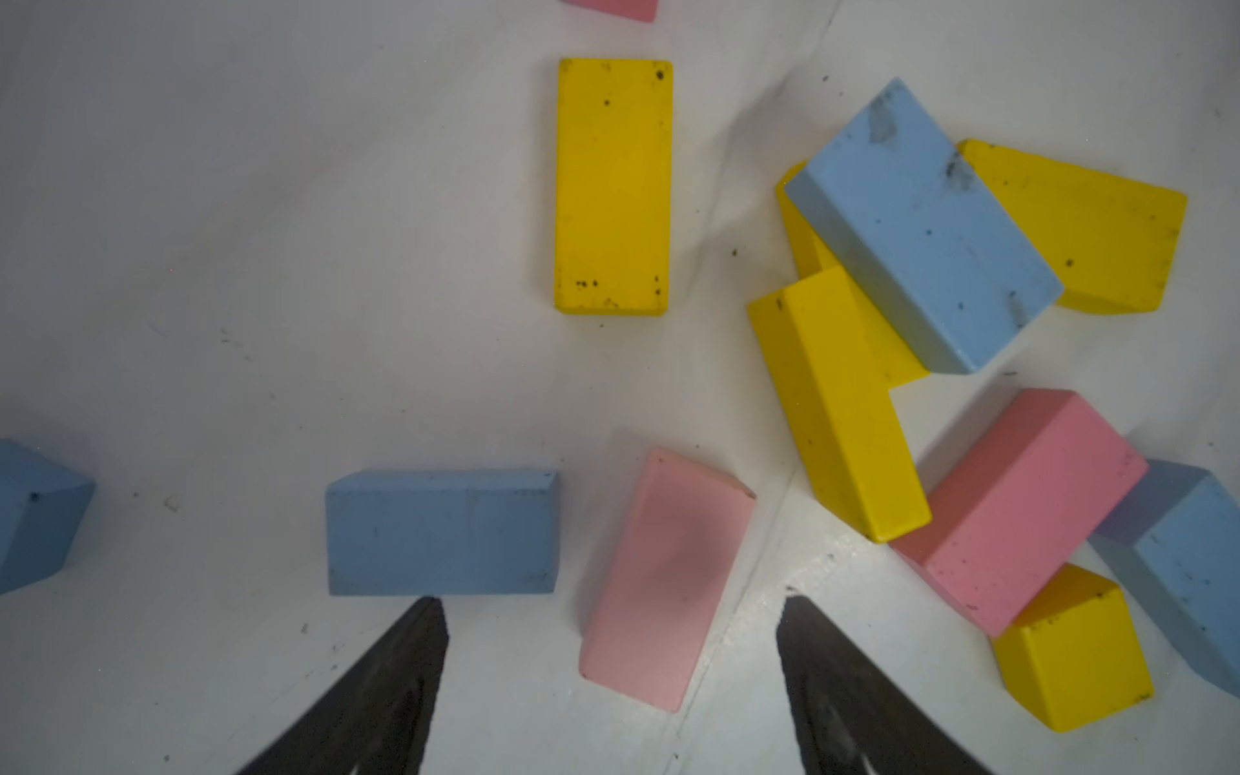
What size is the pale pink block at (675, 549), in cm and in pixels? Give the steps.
Actual size: about 6.1 cm
Edge pixels: (623, 693), (706, 467)
Apparent size = sqrt((706 - 623)^2 + (693 - 467)^2) = 241 px
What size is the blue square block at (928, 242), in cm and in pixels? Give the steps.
Actual size: about 5.8 cm
Edge pixels: (840, 133), (1010, 342)
Apparent size = sqrt((1010 - 840)^2 + (342 - 133)^2) = 269 px
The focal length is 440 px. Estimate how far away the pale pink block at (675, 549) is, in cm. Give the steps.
Distance from the camera = focal length * actual size / apparent size = 440 * 6.1 / 241 = 11.1 cm
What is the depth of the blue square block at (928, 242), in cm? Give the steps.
Distance from the camera = focal length * actual size / apparent size = 440 * 5.8 / 269 = 9.5 cm
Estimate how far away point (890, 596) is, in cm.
13.0
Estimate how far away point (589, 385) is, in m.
0.127
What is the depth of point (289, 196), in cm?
12.5
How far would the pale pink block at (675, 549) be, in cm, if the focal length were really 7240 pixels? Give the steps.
Distance from the camera = focal length * actual size / apparent size = 7240 * 6.1 / 241 = 183.3 cm
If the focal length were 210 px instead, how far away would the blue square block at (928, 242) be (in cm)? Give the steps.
Distance from the camera = focal length * actual size / apparent size = 210 * 5.8 / 269 = 4.5 cm
